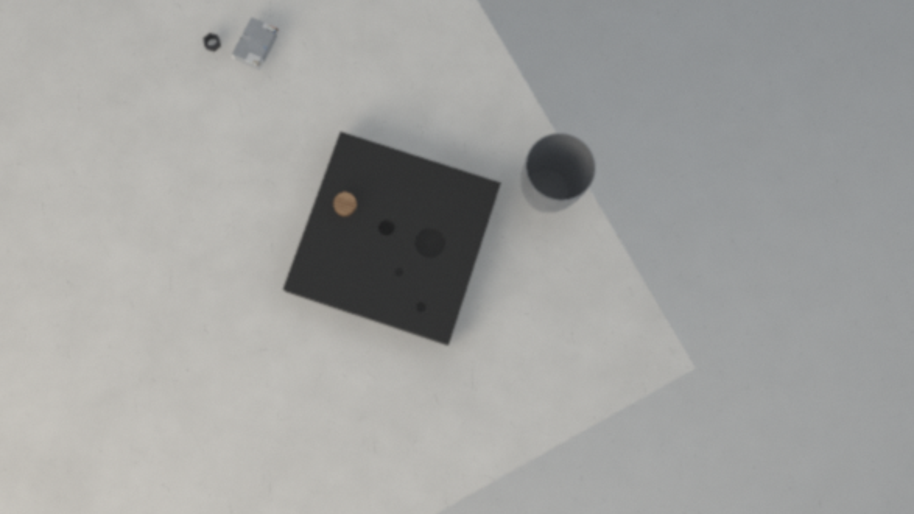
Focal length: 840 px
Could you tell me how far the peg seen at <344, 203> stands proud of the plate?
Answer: about 0.9 cm
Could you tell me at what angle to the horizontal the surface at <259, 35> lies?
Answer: about 0°
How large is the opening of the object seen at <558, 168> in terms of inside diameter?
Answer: about 7.4 cm
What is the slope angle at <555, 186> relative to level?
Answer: about 0°
